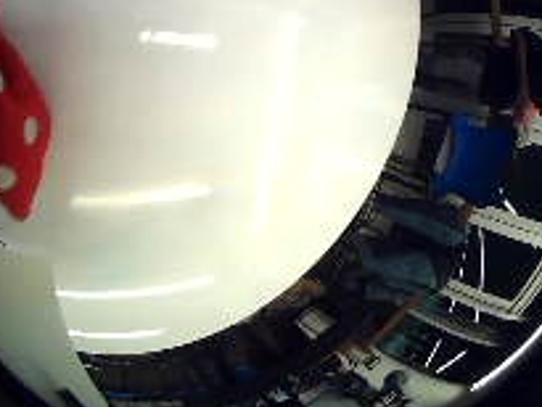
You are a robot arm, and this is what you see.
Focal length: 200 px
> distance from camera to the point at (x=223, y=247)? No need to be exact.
I'd say 18 centimeters.
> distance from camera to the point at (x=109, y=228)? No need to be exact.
I'd say 11 centimeters.
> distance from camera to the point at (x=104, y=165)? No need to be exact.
I'd say 9 centimeters.
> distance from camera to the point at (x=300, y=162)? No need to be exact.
I'd say 18 centimeters.
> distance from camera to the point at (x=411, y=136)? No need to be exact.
I'd say 190 centimeters.
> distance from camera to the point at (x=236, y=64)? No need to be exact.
I'd say 10 centimeters.
